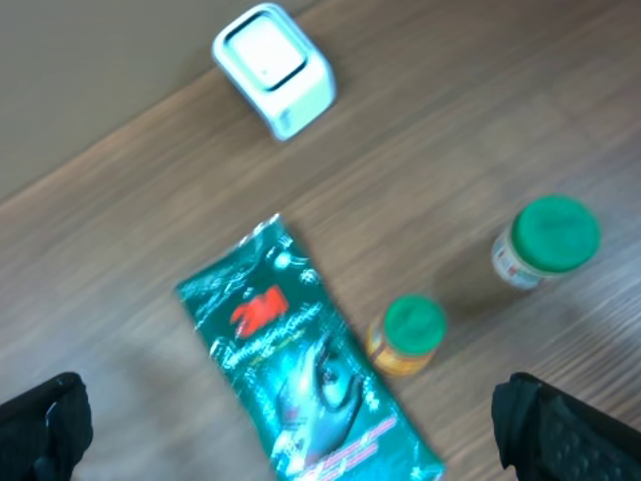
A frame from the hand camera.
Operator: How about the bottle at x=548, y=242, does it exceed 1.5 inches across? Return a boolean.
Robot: true
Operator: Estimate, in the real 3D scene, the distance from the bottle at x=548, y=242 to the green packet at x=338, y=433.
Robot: 9.9 inches
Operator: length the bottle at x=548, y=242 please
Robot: 3.8 inches
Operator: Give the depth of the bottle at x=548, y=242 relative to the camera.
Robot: 14.3 inches
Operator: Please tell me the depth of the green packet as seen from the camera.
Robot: 15.9 inches
